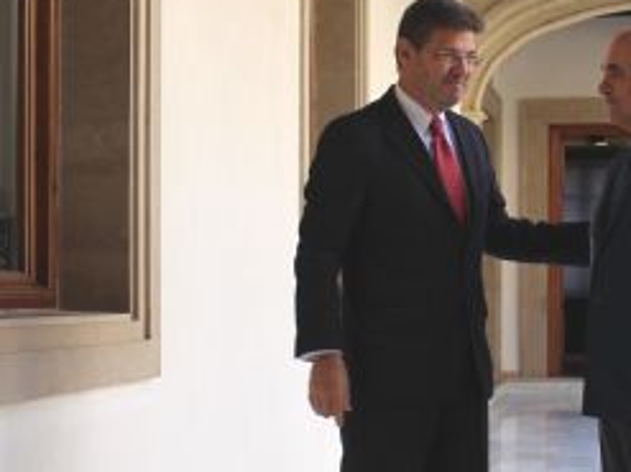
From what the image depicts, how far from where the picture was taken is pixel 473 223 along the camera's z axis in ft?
10.8

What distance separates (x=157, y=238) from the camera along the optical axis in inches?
170

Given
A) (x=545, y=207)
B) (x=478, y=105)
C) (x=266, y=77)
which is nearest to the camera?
(x=266, y=77)

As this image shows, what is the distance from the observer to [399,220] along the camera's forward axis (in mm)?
3220

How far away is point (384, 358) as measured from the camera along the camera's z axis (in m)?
3.19

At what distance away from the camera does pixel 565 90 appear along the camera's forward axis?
1591 centimetres

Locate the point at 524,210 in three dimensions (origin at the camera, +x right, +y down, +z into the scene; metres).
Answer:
(2.20, -0.27, 15.63)

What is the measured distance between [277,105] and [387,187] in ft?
9.08

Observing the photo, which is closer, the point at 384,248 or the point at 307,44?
the point at 384,248

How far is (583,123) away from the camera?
15.9m

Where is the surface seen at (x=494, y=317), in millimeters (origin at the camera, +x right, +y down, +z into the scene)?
(1833, 837, 15235)

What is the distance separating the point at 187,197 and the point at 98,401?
3.38 ft

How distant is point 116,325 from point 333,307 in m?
0.99

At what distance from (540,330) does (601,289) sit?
1270cm

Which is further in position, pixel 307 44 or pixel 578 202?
pixel 578 202

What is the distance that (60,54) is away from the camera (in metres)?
4.19

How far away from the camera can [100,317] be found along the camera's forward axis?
3874 mm

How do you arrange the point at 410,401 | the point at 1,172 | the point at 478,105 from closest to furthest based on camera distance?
the point at 410,401 < the point at 1,172 < the point at 478,105

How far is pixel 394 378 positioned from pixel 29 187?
1.36 m

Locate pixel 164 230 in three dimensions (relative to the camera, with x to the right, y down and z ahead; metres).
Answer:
(-0.44, -0.01, 4.47)

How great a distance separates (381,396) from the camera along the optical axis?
3195 millimetres

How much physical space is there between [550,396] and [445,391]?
10.4m

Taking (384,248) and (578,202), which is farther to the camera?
(578,202)
